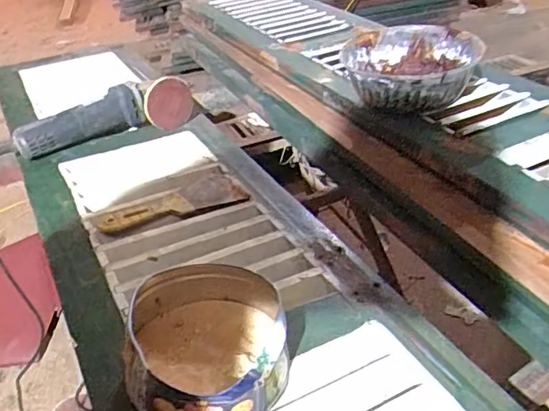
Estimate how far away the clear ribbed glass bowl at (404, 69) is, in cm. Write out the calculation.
Edges: (339, 52), (484, 52)
Physical size ≈ 23.8 cm
Apparent size = 484 - 339 = 145 px
Focal length ≈ 540 px
Distance from the camera = focal length · physical size / apparent size = 540 · 23.8 / 145 = 88.6 cm
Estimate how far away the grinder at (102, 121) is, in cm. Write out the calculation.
Edges: (12, 136), (193, 97)
Physical size ≈ 31.2 cm
Apparent size = √((193 - 12)² + (136 - 97)²) = 185 px
Distance from the camera = focal length · physical size / apparent size = 540 · 31.2 / 185 = 91.1 cm
